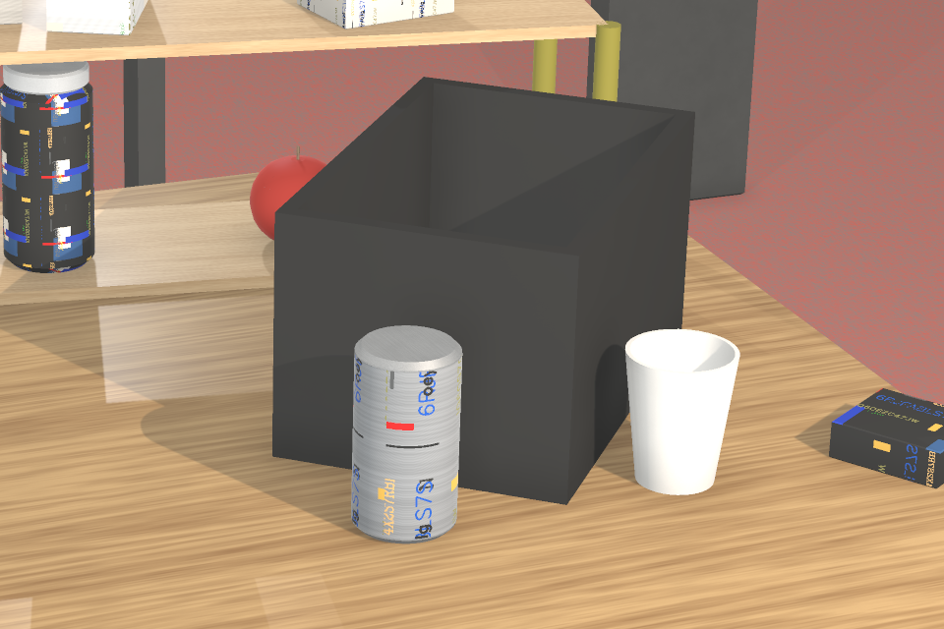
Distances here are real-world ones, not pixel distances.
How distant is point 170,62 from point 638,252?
3.468 metres

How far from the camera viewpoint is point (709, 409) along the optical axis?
6.689 feet

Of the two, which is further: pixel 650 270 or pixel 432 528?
pixel 650 270

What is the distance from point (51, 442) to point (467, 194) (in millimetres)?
380

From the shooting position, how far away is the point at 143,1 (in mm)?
2353

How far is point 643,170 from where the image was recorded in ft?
6.991

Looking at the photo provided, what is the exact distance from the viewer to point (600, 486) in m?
2.072

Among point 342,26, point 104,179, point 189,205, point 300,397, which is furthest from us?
point 104,179

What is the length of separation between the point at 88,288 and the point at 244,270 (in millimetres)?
119

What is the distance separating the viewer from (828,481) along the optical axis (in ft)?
6.864

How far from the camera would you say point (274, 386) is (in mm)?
2080

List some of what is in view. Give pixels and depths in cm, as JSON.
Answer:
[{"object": "can", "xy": [406, 433], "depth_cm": 195.4}, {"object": "box", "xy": [893, 437], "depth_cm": 209.4}]

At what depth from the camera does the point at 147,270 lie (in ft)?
7.778

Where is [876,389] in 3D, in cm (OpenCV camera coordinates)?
(28.1, 5.2, 223.4)

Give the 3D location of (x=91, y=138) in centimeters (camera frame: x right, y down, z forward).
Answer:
(-27.7, -12.9, 234.4)

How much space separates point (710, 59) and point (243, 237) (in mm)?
2528

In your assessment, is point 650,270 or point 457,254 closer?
point 457,254

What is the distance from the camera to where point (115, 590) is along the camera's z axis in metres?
1.917
